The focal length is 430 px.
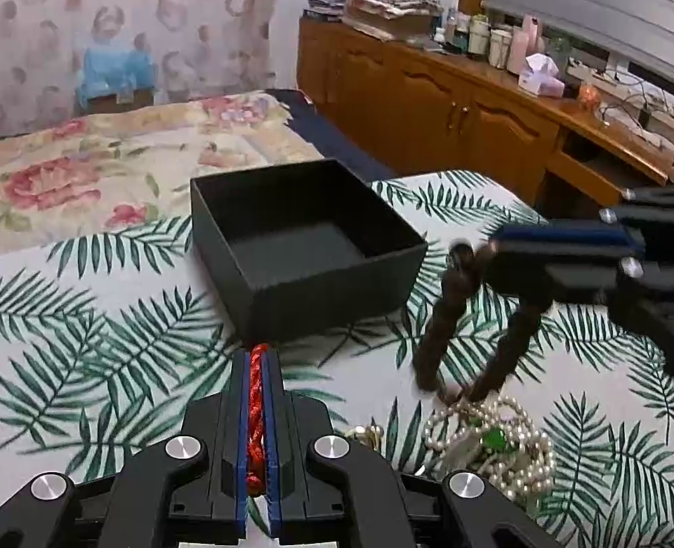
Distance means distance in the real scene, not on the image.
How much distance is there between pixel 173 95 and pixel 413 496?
216.8 centimetres

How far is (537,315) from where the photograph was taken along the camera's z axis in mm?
138

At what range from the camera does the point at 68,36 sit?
4.681 ft

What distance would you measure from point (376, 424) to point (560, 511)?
0.439ft

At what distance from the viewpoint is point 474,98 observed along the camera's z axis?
53.63 inches

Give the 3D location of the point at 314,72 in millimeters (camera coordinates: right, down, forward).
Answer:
(-84, -1040, 2069)

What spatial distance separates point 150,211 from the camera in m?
0.848

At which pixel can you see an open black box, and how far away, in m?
[327,301], 0.266 m

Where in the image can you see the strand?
[439,325]

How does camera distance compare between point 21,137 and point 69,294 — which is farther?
point 21,137

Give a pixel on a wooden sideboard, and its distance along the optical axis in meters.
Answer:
[467, 107], 1.396 meters

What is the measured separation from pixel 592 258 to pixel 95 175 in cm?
108.3

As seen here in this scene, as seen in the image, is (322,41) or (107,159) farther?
(322,41)

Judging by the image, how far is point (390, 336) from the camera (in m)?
0.296

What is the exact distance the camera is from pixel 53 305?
0.256 m

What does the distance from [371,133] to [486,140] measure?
0.641 meters

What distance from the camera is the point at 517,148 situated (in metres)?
1.274

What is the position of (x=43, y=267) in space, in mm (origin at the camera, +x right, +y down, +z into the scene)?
(-227, -3, 280)

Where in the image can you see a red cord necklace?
[255, 409]

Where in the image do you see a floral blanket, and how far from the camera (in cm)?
(88,178), 92.1 cm

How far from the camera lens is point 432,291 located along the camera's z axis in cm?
34.1

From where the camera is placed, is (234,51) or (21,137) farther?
(234,51)
